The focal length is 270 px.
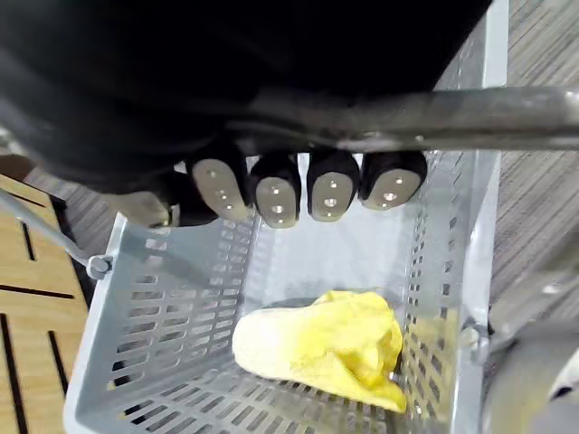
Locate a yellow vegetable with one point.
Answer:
[321,347]

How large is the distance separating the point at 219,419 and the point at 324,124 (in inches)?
9.19

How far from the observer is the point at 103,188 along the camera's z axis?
0.07 metres

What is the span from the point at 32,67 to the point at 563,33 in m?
0.89

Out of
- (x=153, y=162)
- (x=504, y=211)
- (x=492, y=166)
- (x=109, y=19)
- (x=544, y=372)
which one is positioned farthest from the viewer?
(x=504, y=211)

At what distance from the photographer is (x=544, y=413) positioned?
14.9cm

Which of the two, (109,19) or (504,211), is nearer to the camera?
(109,19)

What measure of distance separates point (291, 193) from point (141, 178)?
0.137 ft

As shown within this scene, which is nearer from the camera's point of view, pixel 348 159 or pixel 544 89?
pixel 544 89

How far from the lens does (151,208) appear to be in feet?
0.28

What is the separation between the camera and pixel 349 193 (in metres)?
0.09

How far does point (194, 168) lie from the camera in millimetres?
75

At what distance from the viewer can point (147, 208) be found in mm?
86

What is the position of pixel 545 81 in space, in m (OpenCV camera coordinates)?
(0.516, -0.286, 0.526)

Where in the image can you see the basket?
(137,344)

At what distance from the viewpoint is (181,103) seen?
0.06m

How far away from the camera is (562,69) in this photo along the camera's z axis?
20.59 inches

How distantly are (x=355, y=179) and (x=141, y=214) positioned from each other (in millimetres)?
69

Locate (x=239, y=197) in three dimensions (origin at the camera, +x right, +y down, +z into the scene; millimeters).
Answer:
(-14, -10, 87)
